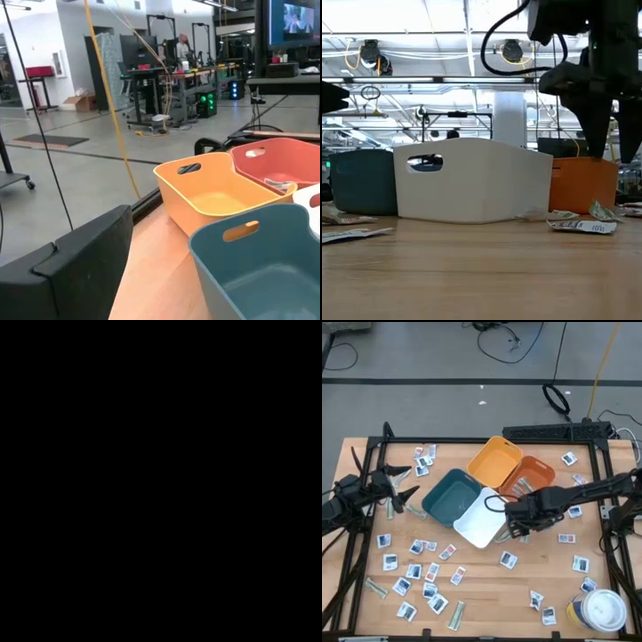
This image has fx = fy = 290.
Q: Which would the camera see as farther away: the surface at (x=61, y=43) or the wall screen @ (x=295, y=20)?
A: The surface at (x=61, y=43).
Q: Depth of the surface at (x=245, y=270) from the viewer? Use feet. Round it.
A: Roughly 1 ft.
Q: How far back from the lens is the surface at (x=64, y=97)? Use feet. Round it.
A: Roughly 17 ft.
